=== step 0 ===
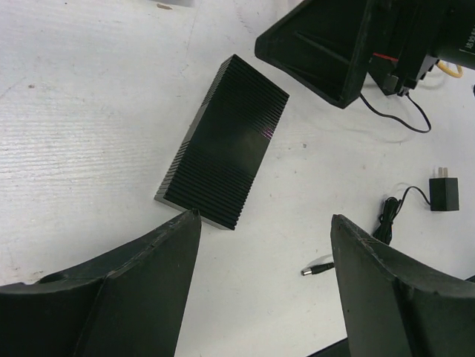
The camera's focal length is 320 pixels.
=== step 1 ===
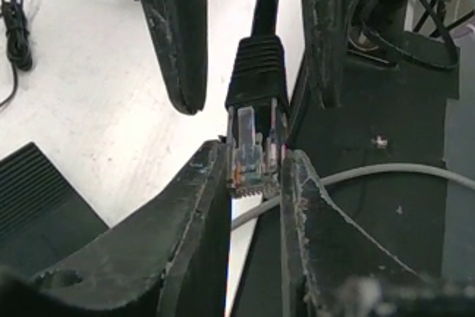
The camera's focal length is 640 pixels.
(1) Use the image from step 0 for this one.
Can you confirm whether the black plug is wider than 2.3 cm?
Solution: Yes
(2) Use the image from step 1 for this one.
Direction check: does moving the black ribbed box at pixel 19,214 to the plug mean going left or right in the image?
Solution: Right
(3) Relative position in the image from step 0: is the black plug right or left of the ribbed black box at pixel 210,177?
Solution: Right
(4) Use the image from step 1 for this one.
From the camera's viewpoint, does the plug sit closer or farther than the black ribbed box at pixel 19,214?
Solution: Closer
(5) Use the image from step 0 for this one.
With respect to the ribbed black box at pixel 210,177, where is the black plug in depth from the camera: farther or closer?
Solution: Farther
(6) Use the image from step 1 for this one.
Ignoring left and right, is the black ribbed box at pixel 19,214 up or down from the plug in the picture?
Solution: Down
